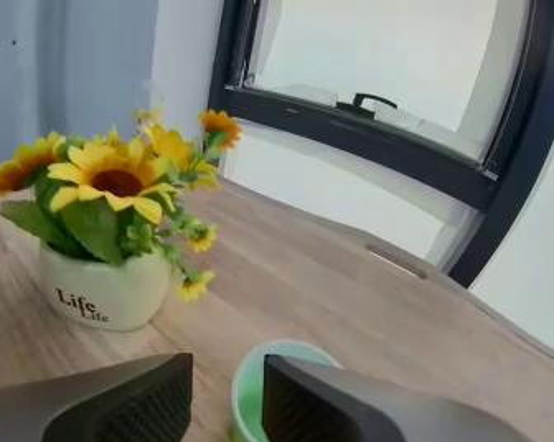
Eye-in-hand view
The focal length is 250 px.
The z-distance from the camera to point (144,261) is 18.2 centimetres.
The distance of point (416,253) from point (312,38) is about 74.6 centimetres.
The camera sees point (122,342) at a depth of 18.3 centimetres.
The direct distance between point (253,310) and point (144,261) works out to 13.4 centimetres.
